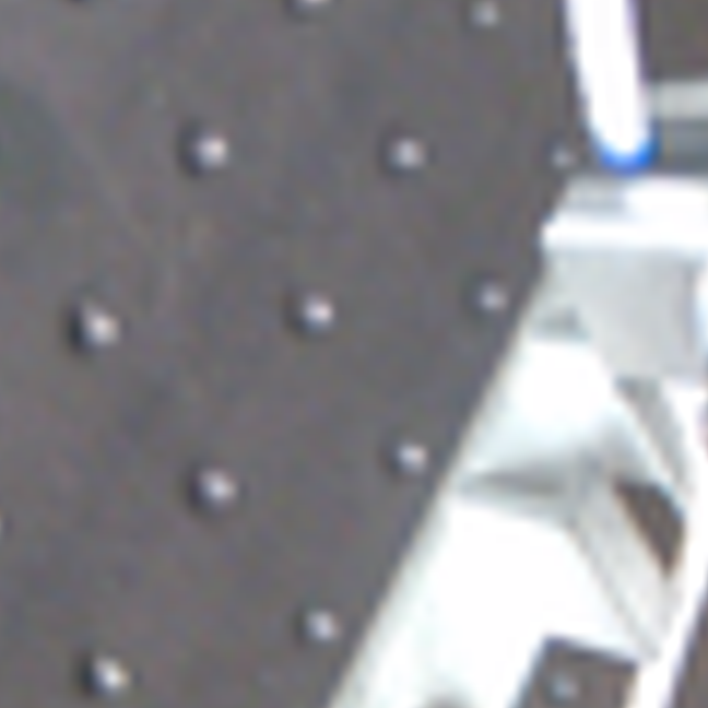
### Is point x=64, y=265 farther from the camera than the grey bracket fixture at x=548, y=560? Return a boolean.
false

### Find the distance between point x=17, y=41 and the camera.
around 16.4 centimeters

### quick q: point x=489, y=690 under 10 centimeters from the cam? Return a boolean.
false

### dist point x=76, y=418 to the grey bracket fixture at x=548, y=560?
around 8.0 centimeters

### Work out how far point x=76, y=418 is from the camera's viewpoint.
around 17.2 centimeters

